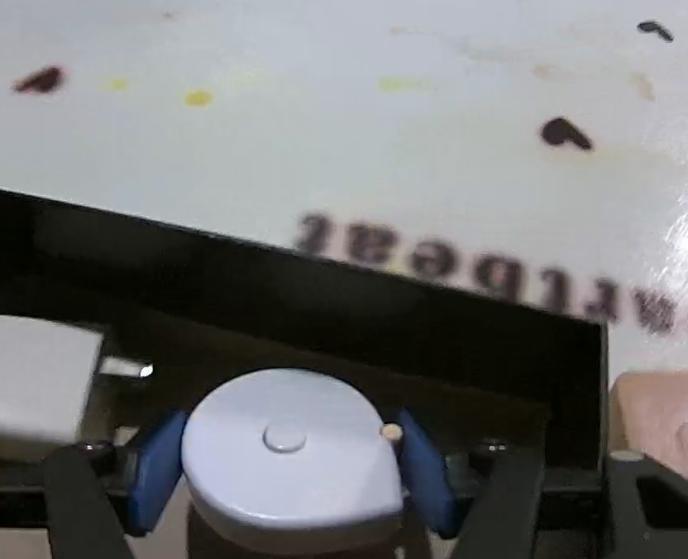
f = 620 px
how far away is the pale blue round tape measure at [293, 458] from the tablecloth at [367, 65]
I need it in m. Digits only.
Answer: 0.251
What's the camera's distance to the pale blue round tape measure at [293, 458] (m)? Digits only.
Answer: 0.120
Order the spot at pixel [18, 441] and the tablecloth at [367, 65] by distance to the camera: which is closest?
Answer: spot at pixel [18, 441]
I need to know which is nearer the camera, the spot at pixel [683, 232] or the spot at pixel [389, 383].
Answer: spot at pixel [389, 383]
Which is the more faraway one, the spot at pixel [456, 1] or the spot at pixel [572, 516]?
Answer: spot at pixel [456, 1]
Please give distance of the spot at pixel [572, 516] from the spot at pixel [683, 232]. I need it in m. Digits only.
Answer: 0.216
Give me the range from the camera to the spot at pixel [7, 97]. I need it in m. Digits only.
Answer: 0.299
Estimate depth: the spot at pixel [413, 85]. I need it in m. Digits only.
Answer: 0.309
